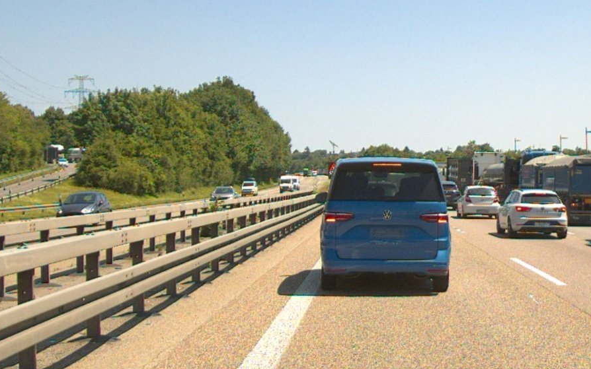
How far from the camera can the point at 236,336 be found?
11.0m

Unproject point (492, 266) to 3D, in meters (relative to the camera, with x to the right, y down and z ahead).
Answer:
(3.87, 1.54, 20.75)

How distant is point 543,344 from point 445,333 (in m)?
1.15

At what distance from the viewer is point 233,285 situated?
663 inches

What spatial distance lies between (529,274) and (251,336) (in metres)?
8.99

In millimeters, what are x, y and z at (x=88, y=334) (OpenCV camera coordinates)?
(-2027, 1408, 10765)

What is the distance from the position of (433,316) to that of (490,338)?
1.95 meters

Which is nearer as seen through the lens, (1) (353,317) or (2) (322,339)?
(2) (322,339)

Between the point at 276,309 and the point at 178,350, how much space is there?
335 cm

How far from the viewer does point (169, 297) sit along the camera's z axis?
14.6 metres

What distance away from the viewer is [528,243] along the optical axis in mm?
28741

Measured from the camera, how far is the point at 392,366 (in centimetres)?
913

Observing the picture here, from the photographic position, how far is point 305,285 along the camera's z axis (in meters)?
16.8

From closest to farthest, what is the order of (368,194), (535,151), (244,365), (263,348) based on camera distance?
1. (244,365)
2. (263,348)
3. (368,194)
4. (535,151)

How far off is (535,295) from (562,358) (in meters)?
5.68

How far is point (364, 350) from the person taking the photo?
1002cm

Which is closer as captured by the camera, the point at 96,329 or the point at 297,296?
the point at 96,329

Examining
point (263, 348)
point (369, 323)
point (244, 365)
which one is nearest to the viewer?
point (244, 365)

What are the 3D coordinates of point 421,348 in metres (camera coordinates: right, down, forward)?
(1.20, 1.49, 10.11)

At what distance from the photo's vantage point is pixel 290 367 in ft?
29.9

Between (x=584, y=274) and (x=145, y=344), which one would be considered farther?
(x=584, y=274)

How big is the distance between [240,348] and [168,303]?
4.12 metres

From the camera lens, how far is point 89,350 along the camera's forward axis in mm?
10288
